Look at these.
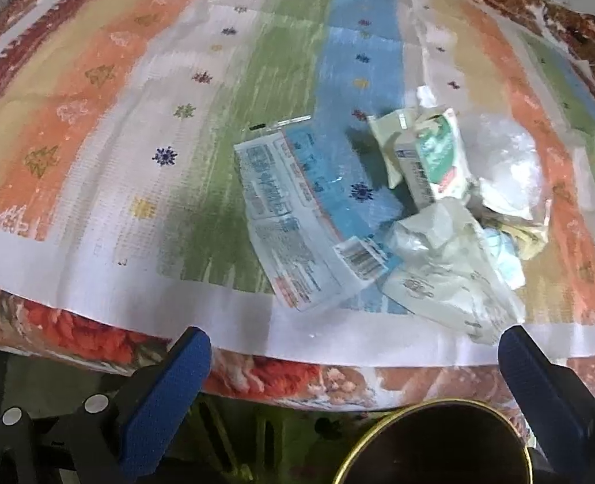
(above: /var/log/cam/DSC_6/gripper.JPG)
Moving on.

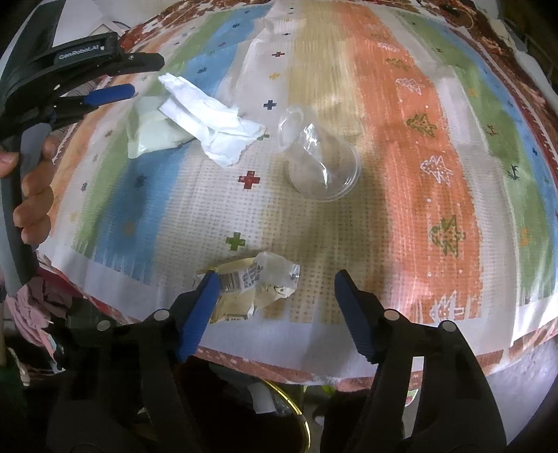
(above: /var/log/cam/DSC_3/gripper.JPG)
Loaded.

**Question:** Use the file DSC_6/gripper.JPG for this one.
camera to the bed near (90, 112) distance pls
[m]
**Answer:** 0.313

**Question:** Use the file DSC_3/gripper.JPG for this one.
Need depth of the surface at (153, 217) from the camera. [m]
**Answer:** 0.202

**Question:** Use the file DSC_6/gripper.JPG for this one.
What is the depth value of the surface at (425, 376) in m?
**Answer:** 0.277

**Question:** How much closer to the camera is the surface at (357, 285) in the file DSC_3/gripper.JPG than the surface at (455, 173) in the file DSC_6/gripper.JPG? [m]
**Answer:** 0.158

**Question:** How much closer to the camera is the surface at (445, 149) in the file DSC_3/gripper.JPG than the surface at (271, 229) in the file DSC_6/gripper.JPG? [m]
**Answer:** 0.122

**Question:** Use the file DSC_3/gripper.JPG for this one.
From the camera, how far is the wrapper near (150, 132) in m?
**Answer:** 0.181

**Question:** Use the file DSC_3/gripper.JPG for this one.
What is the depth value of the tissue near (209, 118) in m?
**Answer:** 0.200

